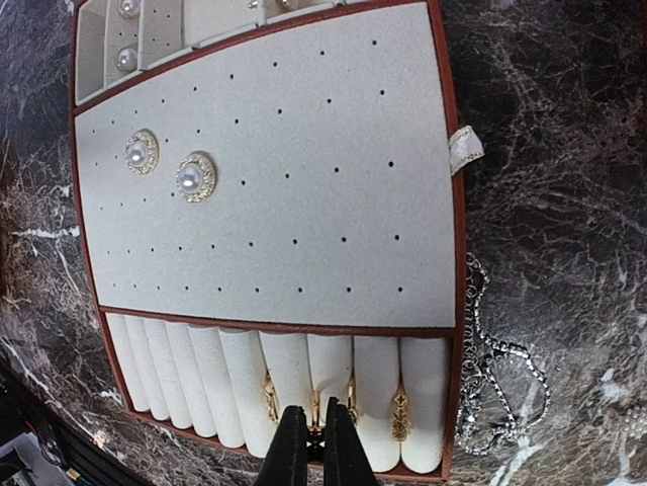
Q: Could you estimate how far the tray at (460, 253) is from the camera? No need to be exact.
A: 3 in
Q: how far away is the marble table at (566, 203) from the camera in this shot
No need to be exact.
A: 4 in
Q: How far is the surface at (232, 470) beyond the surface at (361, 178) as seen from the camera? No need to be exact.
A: 3 in
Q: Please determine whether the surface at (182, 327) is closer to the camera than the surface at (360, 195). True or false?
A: false
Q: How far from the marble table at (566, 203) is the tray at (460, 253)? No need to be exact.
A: 2 in
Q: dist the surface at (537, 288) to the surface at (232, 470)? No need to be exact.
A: 7 in
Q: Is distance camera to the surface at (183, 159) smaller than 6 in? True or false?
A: true
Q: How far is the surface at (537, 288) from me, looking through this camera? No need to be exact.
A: 4 in
